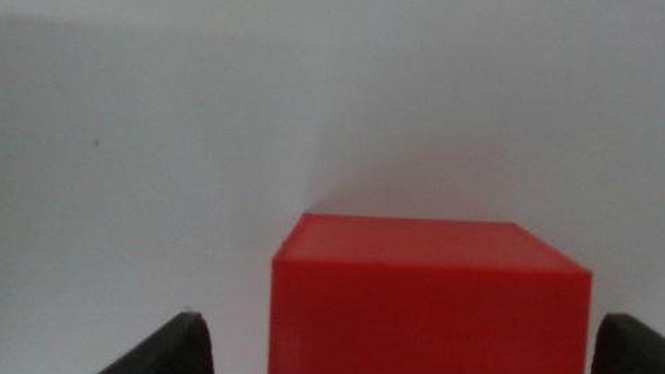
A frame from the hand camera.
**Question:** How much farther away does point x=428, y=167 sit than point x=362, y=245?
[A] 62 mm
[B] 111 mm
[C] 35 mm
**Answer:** [C]

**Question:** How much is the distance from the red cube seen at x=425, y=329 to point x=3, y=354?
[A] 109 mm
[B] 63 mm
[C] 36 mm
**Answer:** [A]

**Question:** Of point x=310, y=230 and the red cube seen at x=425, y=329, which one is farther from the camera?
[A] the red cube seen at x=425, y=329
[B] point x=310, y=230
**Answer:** [B]

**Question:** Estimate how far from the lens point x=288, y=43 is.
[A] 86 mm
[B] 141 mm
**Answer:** [B]

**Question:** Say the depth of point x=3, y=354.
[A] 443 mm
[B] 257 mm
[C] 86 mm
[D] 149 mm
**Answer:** [D]

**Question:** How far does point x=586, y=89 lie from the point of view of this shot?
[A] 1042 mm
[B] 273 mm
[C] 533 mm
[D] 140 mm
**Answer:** [D]

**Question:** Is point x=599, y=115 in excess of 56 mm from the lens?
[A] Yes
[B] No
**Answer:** [A]

